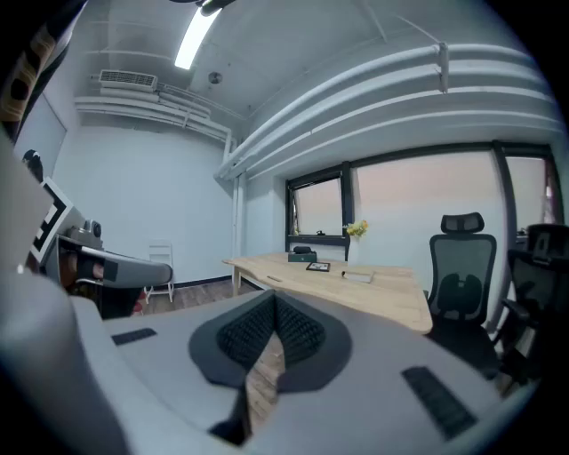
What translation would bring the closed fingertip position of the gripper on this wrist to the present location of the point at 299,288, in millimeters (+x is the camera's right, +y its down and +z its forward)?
(101, 231, 479)

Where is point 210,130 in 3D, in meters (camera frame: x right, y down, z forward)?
(-1.166, -1.654, 1.851)

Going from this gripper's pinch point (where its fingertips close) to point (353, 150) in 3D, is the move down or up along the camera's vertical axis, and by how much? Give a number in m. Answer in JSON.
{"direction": "up", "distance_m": 0.810}

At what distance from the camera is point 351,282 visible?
0.612 m

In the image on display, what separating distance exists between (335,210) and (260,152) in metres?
1.175

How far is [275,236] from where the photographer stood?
1.837 metres

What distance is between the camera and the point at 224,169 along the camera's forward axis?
6.486 ft

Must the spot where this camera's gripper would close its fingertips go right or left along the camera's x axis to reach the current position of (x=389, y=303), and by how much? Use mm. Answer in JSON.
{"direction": "right", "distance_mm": 410}

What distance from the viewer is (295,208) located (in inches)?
80.26

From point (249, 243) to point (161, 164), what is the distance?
77.43 inches

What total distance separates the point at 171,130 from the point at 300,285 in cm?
293.8

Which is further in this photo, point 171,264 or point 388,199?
point 171,264

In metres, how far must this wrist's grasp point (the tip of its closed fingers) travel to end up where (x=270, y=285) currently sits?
0.587

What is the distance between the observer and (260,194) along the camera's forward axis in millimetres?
2038

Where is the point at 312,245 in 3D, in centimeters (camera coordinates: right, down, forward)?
(44.1, 24.5, 171.8)

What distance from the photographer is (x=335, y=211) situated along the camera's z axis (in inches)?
63.11

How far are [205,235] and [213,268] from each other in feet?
2.017

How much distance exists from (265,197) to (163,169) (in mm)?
1724

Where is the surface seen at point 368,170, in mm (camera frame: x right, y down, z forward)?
(976, -621, 1240)

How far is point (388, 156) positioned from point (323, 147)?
27.28 inches

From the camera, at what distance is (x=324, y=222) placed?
173.8 cm

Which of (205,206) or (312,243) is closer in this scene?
(312,243)

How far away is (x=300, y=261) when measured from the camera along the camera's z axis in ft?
3.584

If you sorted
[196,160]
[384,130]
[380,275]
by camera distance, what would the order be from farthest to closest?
[196,160]
[384,130]
[380,275]

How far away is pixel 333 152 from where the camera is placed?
120.5 cm

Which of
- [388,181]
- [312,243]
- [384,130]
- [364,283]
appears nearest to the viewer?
[364,283]
